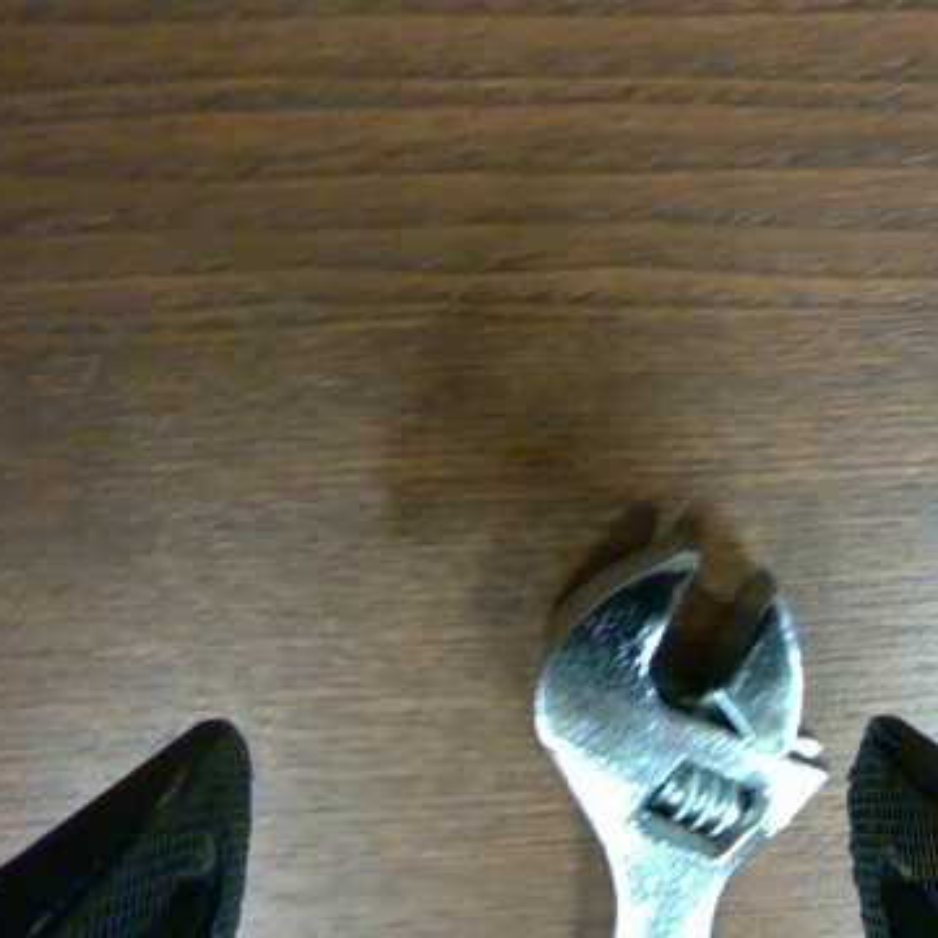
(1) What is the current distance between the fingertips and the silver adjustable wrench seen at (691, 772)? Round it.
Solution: approx. 3 centimetres
